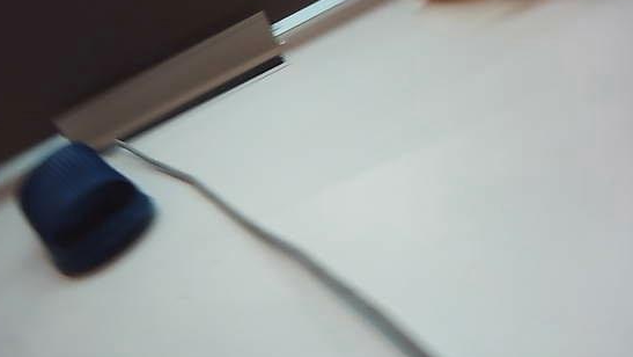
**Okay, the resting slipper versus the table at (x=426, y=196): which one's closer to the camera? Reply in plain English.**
In the depth comparison of the resting slipper and the table, the closer one is the table.

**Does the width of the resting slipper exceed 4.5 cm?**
yes

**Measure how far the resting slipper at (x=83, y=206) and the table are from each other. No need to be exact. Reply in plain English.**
Between the resting slipper and the table, the distance is 33 cm.

